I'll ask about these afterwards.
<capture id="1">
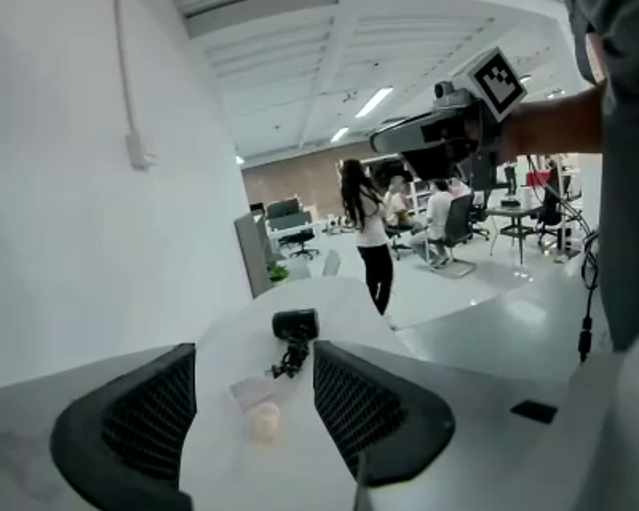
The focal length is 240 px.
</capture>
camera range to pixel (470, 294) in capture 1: 2.7 meters
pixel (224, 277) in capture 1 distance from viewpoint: 1.2 meters
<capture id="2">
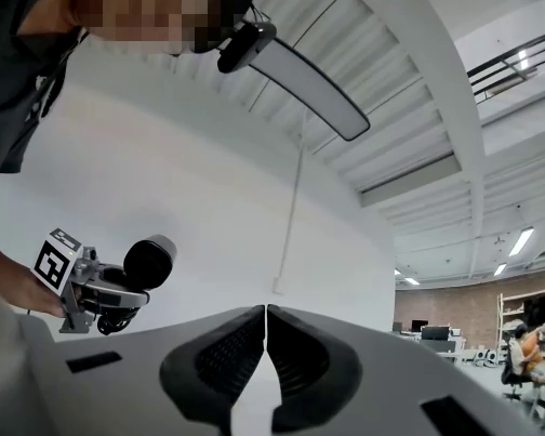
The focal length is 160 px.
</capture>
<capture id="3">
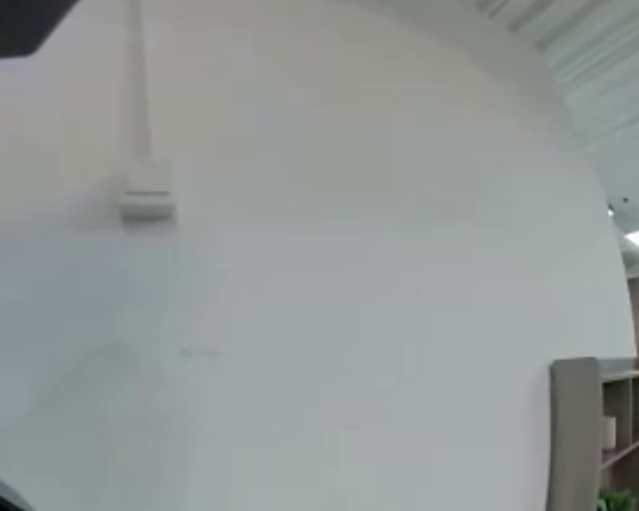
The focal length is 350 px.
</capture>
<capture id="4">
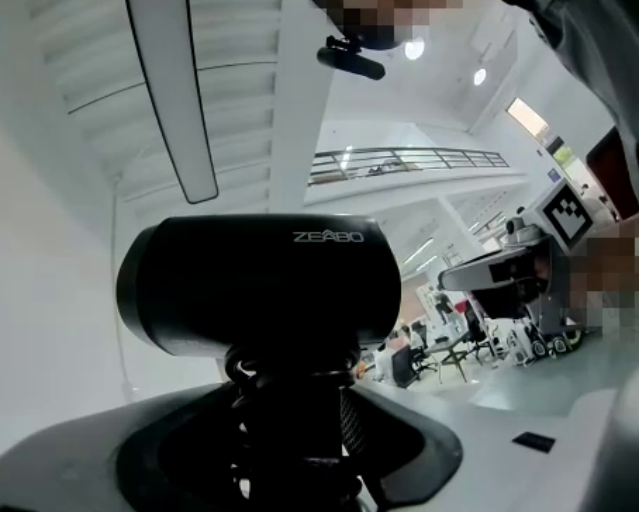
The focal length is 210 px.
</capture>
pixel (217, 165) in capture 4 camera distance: 1.2 meters
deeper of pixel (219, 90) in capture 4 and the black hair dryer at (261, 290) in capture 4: pixel (219, 90) in capture 4
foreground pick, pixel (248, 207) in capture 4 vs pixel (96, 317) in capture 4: pixel (96, 317) in capture 4
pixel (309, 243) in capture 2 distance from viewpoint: 1.1 meters
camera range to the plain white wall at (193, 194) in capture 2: 0.8 meters
